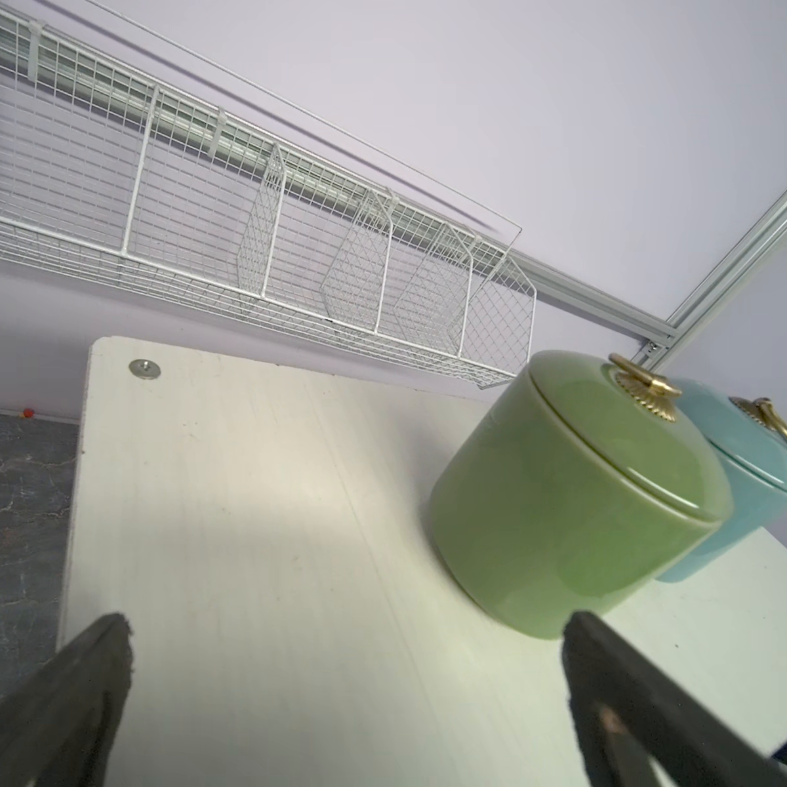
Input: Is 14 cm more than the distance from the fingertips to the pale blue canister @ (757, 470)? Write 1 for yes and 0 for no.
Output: 0
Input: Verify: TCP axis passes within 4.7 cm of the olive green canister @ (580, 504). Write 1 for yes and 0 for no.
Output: 0
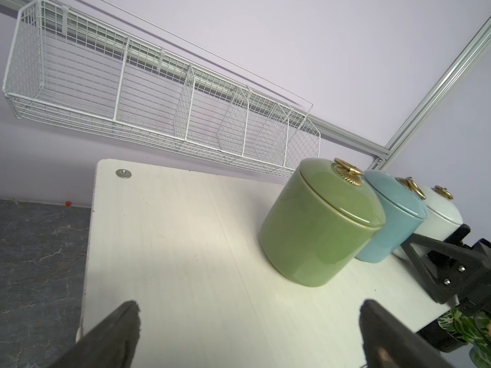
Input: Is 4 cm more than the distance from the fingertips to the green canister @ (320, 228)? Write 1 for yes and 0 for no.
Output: 0
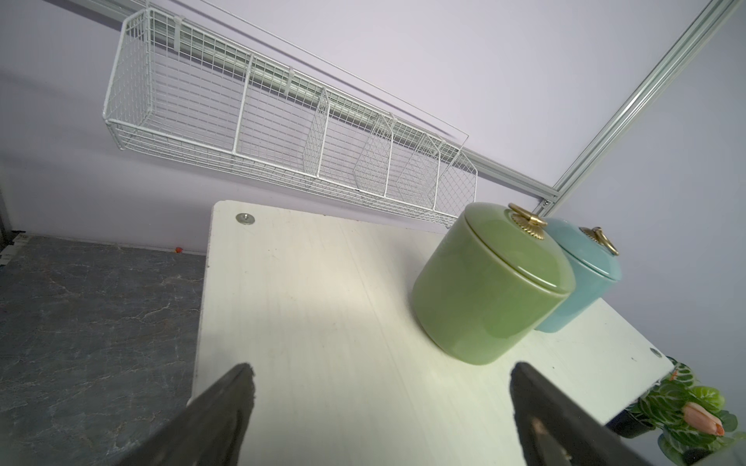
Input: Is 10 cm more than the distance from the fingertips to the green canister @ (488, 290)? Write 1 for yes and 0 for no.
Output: 1
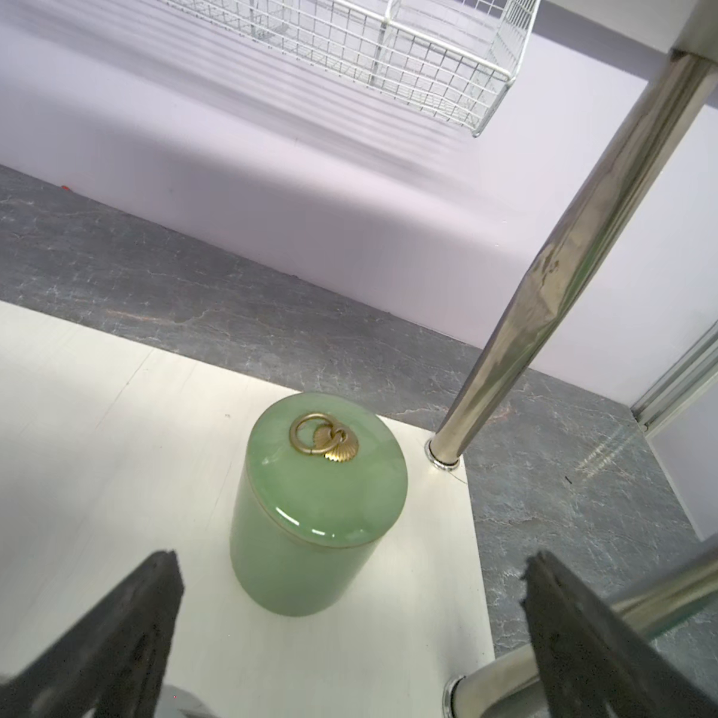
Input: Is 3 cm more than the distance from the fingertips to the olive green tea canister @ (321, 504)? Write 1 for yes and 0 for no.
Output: 0
